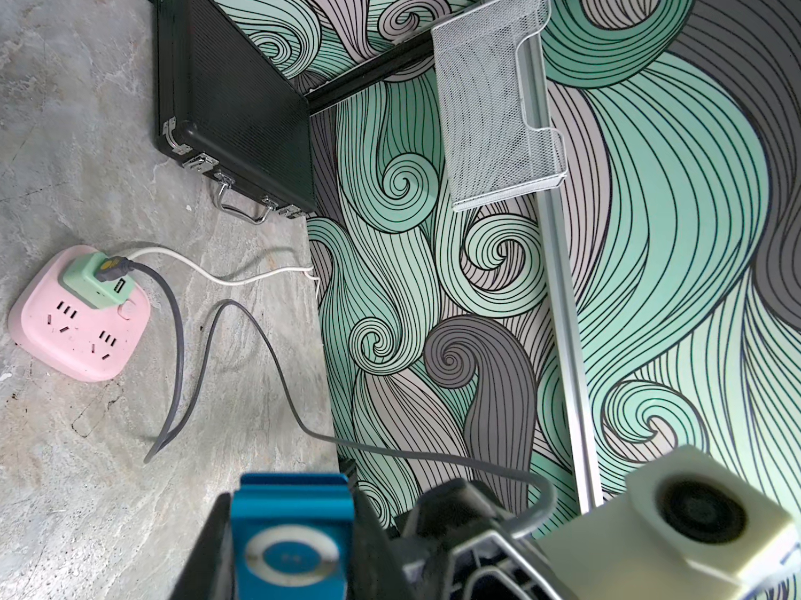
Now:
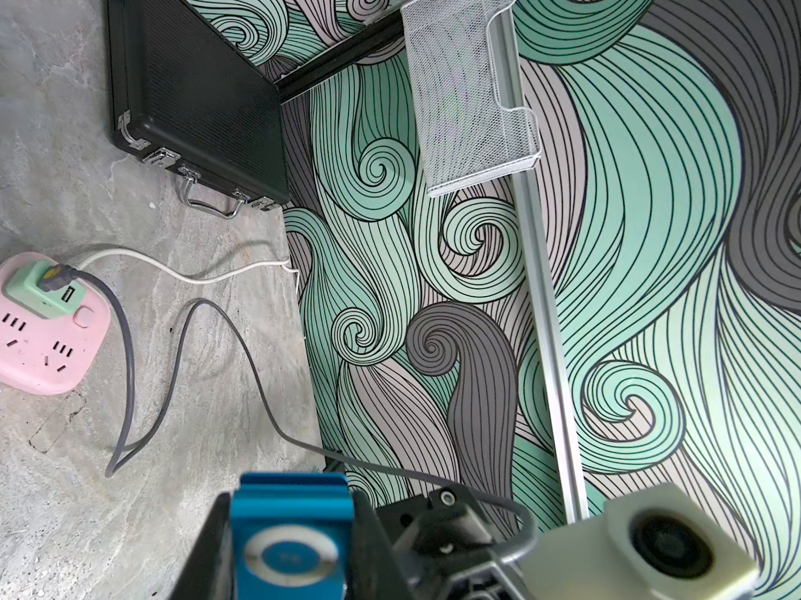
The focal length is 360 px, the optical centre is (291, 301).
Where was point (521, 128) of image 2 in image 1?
[547, 148]
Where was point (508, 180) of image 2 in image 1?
[532, 197]
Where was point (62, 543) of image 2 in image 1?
[96, 526]
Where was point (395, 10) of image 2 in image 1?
[425, 31]
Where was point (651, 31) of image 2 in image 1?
[678, 59]
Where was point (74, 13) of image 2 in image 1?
[127, 26]
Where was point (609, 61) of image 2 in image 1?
[636, 86]
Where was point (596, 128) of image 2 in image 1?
[621, 151]
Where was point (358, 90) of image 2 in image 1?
[385, 106]
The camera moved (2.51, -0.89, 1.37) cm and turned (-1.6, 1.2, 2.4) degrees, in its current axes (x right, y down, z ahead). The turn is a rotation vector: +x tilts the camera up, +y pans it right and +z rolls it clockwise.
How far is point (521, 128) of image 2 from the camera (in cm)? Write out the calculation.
Same point in image 1: (547, 148)
Lens distortion: small, but non-square pixels can throw off triangulation
Estimated depth ≈ 49.2 cm
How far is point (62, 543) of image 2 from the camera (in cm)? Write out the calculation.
Same point in image 1: (96, 526)
Lens distortion: small, but non-square pixels can throw off triangulation
Estimated depth ≈ 31.7 cm
